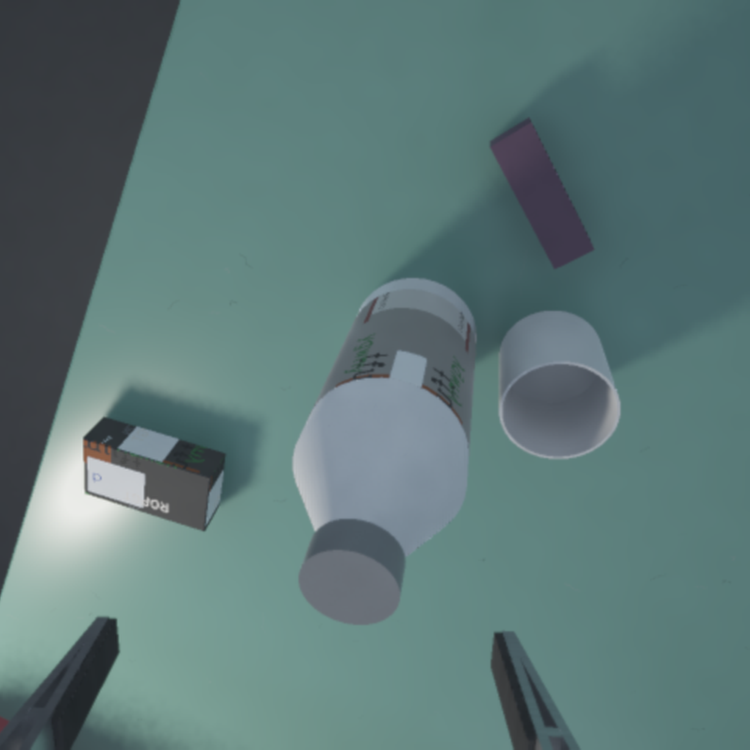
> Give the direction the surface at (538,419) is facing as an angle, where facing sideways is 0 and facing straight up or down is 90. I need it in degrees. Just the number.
0
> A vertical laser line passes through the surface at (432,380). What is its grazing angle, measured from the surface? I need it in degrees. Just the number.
0
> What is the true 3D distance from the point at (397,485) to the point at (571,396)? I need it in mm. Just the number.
156
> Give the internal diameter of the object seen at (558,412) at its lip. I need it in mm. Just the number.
47
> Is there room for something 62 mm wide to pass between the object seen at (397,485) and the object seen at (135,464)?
Yes
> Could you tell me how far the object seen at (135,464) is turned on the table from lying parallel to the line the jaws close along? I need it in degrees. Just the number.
10
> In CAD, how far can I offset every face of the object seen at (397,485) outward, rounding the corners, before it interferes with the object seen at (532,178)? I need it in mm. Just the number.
45
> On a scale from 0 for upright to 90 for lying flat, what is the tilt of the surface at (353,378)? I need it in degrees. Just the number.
0
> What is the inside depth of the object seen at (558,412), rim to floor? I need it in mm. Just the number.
46
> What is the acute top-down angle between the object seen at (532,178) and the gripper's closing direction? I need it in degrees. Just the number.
55
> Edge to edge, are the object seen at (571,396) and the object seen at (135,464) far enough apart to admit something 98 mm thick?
Yes
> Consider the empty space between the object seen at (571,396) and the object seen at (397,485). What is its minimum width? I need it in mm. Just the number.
12
